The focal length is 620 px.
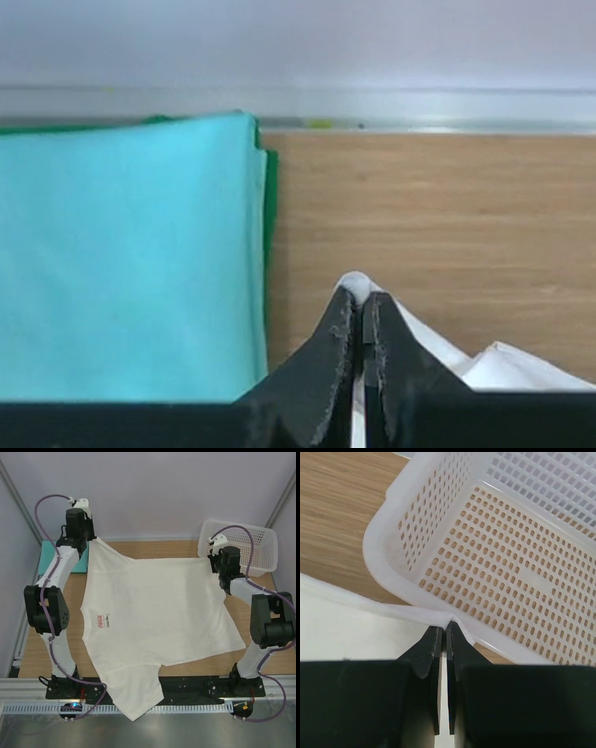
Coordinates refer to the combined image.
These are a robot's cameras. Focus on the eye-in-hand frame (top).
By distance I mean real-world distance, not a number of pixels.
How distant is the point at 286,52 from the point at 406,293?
0.544 ft

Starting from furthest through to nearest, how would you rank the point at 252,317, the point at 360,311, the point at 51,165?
the point at 51,165, the point at 252,317, the point at 360,311

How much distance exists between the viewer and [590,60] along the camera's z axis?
366 mm

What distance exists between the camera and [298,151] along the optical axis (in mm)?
397

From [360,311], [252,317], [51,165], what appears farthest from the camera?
[51,165]

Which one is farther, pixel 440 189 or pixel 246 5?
pixel 440 189

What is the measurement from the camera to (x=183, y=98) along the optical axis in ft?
1.416

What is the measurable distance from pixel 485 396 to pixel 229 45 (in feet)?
1.223

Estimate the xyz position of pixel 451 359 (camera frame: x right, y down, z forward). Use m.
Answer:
(0.088, 0.078, 0.345)

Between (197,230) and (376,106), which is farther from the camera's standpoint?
(376,106)

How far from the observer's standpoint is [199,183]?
35.3 centimetres

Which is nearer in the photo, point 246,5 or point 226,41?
point 246,5

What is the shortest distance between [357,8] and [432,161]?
0.106 m

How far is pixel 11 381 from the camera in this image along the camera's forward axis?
346mm

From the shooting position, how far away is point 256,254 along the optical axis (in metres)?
0.345

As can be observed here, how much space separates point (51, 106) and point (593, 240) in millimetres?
370

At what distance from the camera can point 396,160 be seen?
1.270 feet

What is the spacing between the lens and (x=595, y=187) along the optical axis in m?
0.366

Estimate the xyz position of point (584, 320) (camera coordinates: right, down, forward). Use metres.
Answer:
(0.169, 0.057, 0.344)

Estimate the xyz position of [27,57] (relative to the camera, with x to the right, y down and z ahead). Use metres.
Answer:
(-0.171, -0.106, 0.416)

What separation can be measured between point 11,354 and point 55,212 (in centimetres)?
8.0

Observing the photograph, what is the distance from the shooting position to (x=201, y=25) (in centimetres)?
36.7

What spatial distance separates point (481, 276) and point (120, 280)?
0.674 feet
